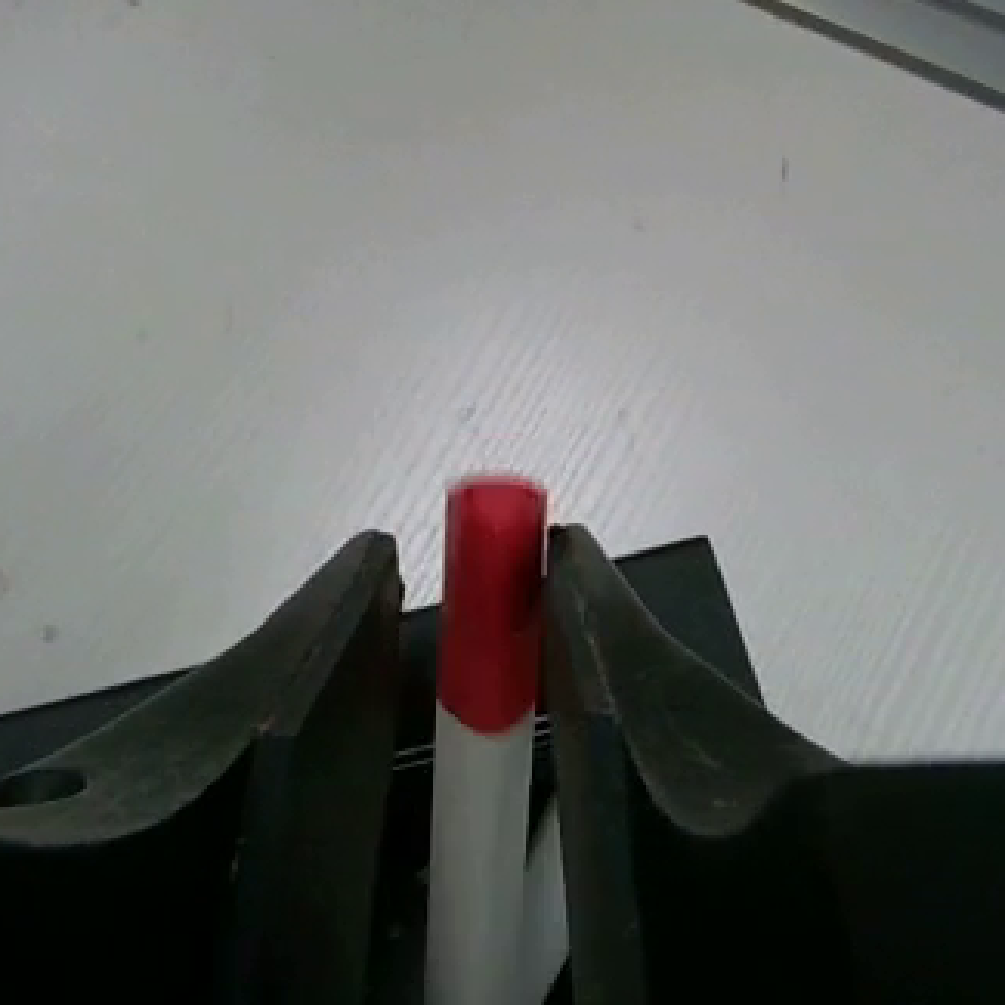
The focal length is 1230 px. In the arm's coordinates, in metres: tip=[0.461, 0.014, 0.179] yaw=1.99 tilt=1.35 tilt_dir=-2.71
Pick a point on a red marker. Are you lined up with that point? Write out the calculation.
Red marker: at (493, 576)
Spot straight below the gripper: (473, 556)
Gap right in the picture: about 0.003 m
Gap up in the picture: about -0.005 m
Picture right, in the arm's axes = (cos(yaw), sin(yaw)) = (cos(1.99), sin(1.99)) = (-0.407, 0.913)
Picture up, in the arm's axes = (-sin(yaw), cos(yaw)) = (-0.913, -0.407)
Move = gap right * picture right + gap up * picture up = 0.003 * (-0.407, 0.913) + (-0.005) * (-0.913, -0.407) = (0.003, 0.005) m
New position = tip + move = (0.461, 0.014) + (0.003, 0.005) = (0.464, 0.019) m
Length of the move = sqrt(0.003^2 + 0.005^2) = 0.006 m
Lined up (within 0.02 m)? 0.006 < 0.02, so yes
